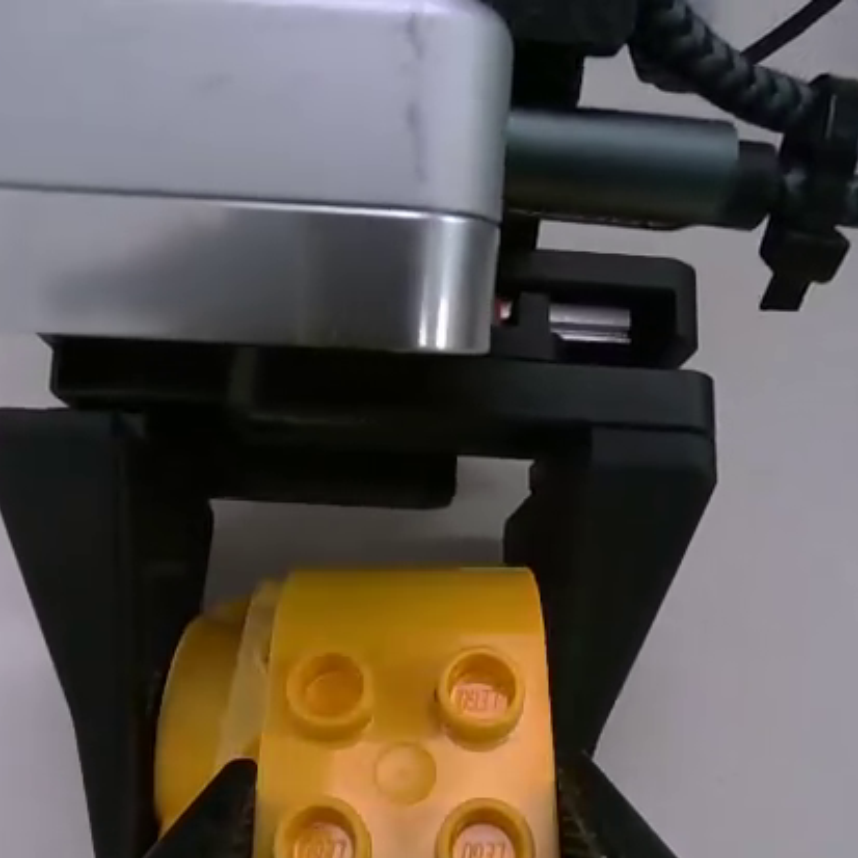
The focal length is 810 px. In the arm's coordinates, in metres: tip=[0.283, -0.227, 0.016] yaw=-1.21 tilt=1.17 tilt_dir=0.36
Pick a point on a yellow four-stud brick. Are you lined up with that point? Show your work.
Yellow four-stud brick: pixel (406, 771)
Spot straight below the gripper: (412, 800)
Gap right in the picture ≈ -0.001 m
Gap up in the picture ≈ -0.001 m
Picture right, in the arm's axes = (cos(yaw), sin(yaw)) = (cos(-1.21), sin(-1.21)) = (0.353, -0.936)
Picture up, in the arm's axes = (-sin(yaw), cos(yaw)) = (0.936, 0.353)
Move = gap right × picture right + gap up × picture up = -0.001 × (0.353, -0.936) + (-0.001) × (0.936, 0.353) = (-0.001, 0.001) m
Goal = tip + move = (0.283, -0.227) + (-0.001, 0.001) = (0.282, -0.226) m
Distance to move = √((-0.001)² + 0.001²) = 0.001 m
Lined up (within 0.02 m)? 0.001 < 0.02, so yes
